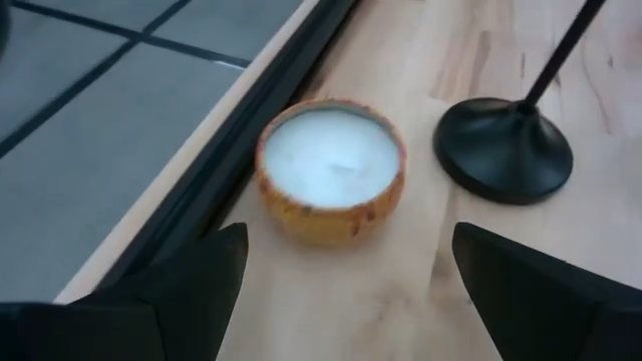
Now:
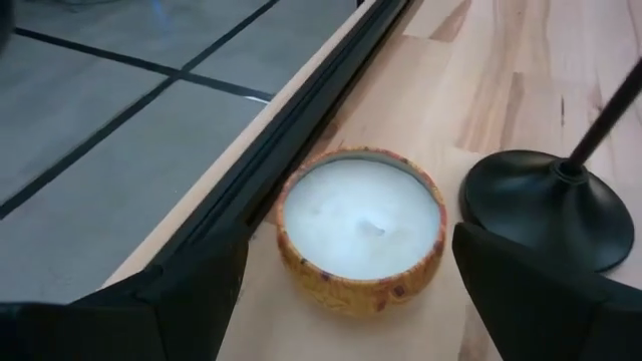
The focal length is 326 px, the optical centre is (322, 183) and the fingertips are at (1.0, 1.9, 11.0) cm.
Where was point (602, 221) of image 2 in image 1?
[549, 151]
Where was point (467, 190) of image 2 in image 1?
[441, 133]
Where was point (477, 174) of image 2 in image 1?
[448, 120]
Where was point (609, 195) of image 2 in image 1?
[555, 131]
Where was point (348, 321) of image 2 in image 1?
[328, 250]
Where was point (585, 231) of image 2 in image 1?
[536, 160]
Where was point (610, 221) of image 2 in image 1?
[555, 151]
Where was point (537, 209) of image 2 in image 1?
[498, 144]
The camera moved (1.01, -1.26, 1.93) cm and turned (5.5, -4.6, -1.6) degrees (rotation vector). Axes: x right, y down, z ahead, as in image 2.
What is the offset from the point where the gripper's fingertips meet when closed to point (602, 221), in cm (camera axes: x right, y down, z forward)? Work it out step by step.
In image 1: (549, 151)
Lens distortion: small
Corrected for the turn = (549, 151) rotated by (-5.5, 4.6, 1.6) degrees = (590, 188)
Parallax in y = 188 - 221 = -33 px
Pixels from centre = 188 - 183 = 5 px
Depth = (focal length * move down - pixels from centre * move ahead) / parallax = (326 * (-1.26) - 5 * 1.93) / (-33) = (-410.76 - 9.65) / (-33) = -420.41 / (-33) = 12.7 cm
Right of the camera = (x - centre x) * depth / focal length = (602 - 322) * 12.7 / 326 = 10.9 cm
Down from the camera = (y - centre y) * depth / focal length = (221 - 183) * 12.7 / 326 = 1.5 cm
From the fingertips = (right, down, depth) - fingertips = (10.9, 1.5, 12.7) - (1.0, 1.9, 11.0) = (9.9, -0.4, 1.7) cm
Would closing now pinch that exact spot? no
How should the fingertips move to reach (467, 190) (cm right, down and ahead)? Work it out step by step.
In image 1: (441, 133)
Lens distortion: small
Corrected for the turn = (441, 133) rotated by (-5.5, 4.6, 1.6) degrees = (471, 167)
Parallax in y = 167 - 190 = -23 px
Pixels from centre = 167 - 183 = -16 px
Depth = (focal length * move down - pixels from centre * move ahead) / parallax = (326 * (-1.26) - (-16) * 1.93) / (-23) = (-410.76 - (-30.88)) / (-23) = -379.88 / (-23) = 16.5 cm
Right of the camera = (x - centre x) * depth / focal length = (467 - 322) * 16.5 / 326 = 7.3 cm
Down from the camera = (y - centre y) * depth / focal length = (190 - 183) * 16.5 / 326 = 0.4 cm
From the fingertips = (right, down, depth) - fingertips = (7.3, 0.4, 16.5) - (1.0, 1.9, 11.0) = (6.3, -1.5, 5.5) cm
Would closing now pinch that exact spot? no
